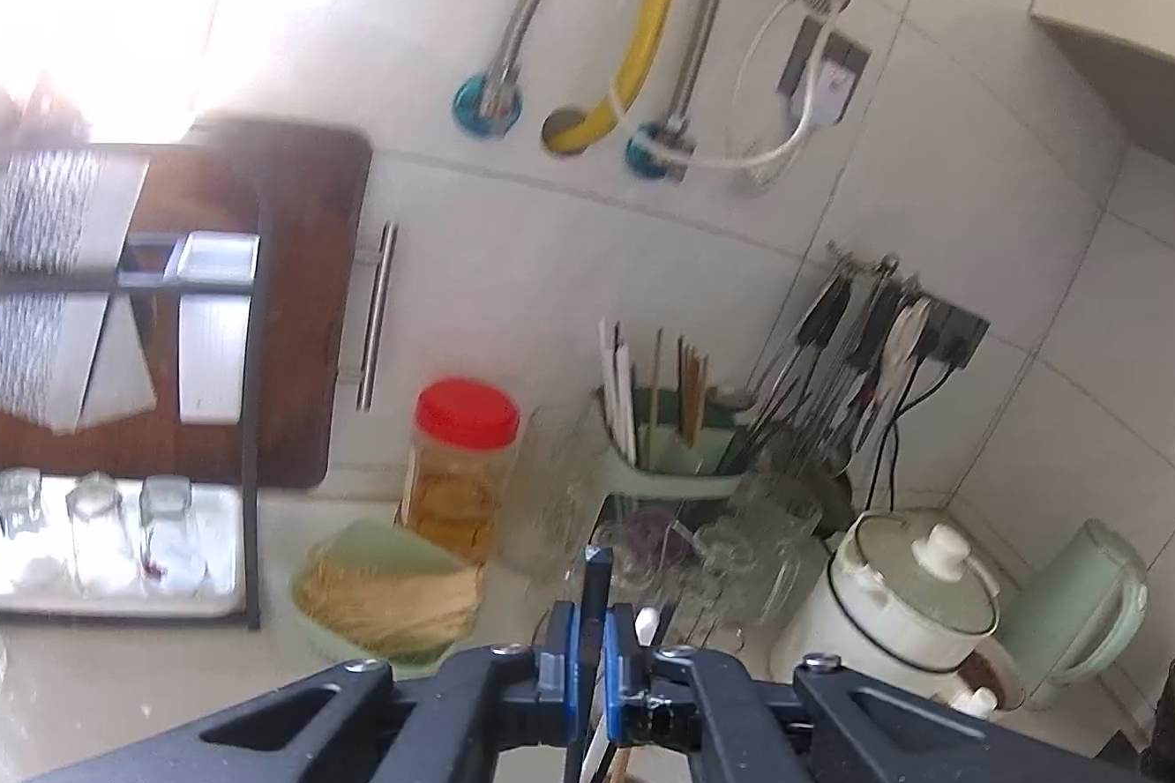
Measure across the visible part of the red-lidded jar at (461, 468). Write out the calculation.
True size ≈ 8.5 cm
Endpoints: (411, 456), (503, 478)
Apparent size = sqrt((503 - 411)^2 + (478 - 456)^2) = 95 px
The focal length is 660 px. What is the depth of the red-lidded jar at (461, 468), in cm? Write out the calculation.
Distance = focal length * true size / apparent size = 660 * 8.5 / 95 = 59.1 cm
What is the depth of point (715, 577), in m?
0.579
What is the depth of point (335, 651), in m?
0.454
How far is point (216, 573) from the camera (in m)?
0.502
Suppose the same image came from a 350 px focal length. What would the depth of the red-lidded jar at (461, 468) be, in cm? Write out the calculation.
Distance = focal length * true size / apparent size = 350 * 8.5 / 95 = 31.3 cm
